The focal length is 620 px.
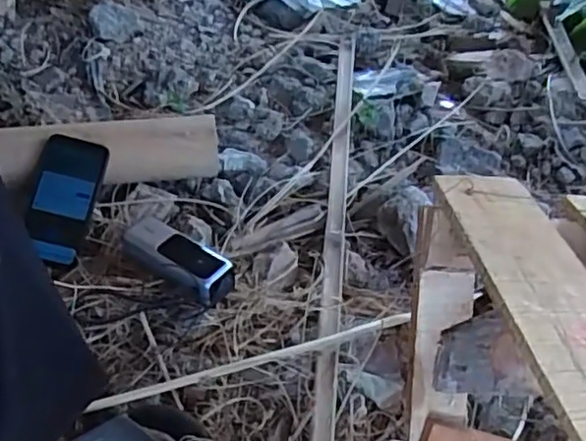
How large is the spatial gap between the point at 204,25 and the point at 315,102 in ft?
1.336

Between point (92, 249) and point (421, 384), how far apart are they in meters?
0.518

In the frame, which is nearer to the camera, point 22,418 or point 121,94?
point 22,418

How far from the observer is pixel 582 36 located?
1330 mm

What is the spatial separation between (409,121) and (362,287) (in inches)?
15.47

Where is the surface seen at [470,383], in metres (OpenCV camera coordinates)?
(0.142, 0.130, 0.496)

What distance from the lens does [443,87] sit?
1.171 meters

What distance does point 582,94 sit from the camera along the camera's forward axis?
1.127 meters

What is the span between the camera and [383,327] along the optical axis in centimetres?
74.2

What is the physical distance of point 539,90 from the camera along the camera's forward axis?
115.1 centimetres

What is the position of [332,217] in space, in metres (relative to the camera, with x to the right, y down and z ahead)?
(0.057, -0.005, 0.879)

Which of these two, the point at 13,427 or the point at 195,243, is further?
the point at 195,243

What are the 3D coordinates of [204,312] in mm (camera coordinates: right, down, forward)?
(-108, 112, 754)

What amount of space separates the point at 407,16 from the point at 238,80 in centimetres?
49.3

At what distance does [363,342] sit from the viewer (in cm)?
73.6

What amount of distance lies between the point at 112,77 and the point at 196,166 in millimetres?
368

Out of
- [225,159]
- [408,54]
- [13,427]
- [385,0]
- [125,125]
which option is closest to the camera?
[13,427]

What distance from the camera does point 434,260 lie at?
18.48 inches

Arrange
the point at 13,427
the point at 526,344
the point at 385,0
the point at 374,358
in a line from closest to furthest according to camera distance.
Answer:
the point at 526,344 → the point at 13,427 → the point at 374,358 → the point at 385,0

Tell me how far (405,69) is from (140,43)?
20.42 inches

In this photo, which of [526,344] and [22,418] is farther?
[22,418]

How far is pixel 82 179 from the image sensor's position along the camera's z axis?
0.820 meters

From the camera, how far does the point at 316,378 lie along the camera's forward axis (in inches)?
26.99
